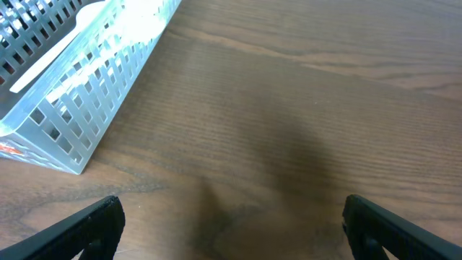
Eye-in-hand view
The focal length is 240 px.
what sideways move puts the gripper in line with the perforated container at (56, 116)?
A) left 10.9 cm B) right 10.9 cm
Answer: A
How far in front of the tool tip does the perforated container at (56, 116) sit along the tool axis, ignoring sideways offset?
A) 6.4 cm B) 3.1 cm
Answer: A
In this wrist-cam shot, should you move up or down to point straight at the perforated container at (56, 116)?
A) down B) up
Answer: B
